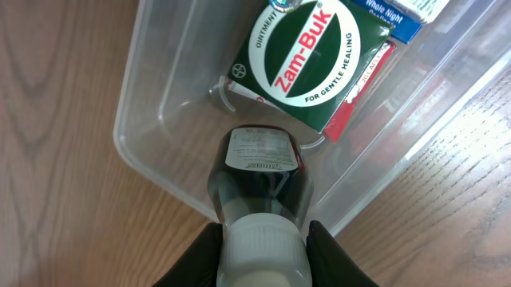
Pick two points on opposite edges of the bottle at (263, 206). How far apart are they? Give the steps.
True size ~ 4.4 cm
Opposite edges: (214, 206), (308, 206)
Size in the image = 308 - 214 = 94 px
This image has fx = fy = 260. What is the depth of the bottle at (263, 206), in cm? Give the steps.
Distance from the camera = focal length * true size / size in the image = 260 * 4.4 / 94 = 12.2 cm
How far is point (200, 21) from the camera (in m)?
0.205
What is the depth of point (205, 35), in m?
0.208
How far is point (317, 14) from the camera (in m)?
0.122
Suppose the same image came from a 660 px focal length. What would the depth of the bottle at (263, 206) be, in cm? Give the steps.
Distance from the camera = focal length * true size / size in the image = 660 * 4.4 / 94 = 30.9 cm
